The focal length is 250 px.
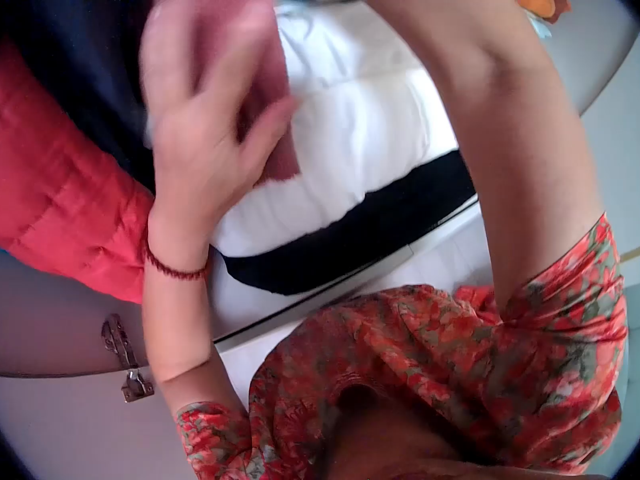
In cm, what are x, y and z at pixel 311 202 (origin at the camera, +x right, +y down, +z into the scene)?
(-0.9, -4.0, 26.0)

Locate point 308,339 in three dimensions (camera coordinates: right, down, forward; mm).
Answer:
(-15, 125, 293)

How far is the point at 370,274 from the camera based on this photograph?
0.387 m

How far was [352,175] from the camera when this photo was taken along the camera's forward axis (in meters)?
0.260

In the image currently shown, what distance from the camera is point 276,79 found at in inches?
5.68

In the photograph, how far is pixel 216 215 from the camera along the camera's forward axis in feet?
0.508

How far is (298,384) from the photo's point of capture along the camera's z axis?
231mm

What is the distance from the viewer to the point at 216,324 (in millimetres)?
341

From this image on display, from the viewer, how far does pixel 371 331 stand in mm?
222

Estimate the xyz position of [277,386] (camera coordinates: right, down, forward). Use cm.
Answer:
(-4.8, 16.2, 23.6)

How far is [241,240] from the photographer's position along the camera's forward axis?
0.274 metres

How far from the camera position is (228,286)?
1.087 ft
